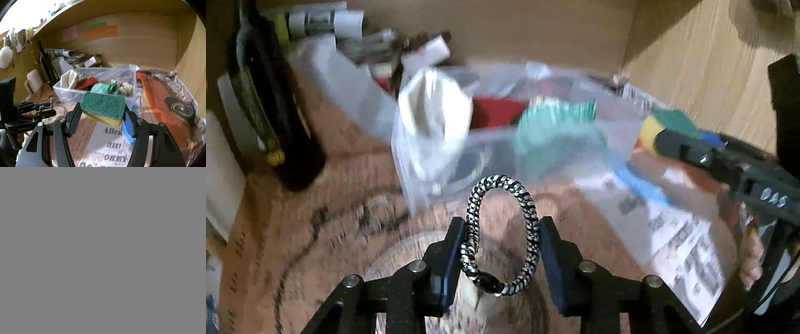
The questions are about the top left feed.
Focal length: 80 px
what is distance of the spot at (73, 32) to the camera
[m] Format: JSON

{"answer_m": 0.401}

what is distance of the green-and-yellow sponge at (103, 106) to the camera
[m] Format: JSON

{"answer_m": 0.102}

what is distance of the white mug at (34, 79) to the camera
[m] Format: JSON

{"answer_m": 0.327}

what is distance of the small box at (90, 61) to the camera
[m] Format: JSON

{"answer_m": 0.401}

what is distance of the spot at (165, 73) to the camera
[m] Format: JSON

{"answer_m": 0.324}

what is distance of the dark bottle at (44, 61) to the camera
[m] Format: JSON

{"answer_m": 0.323}

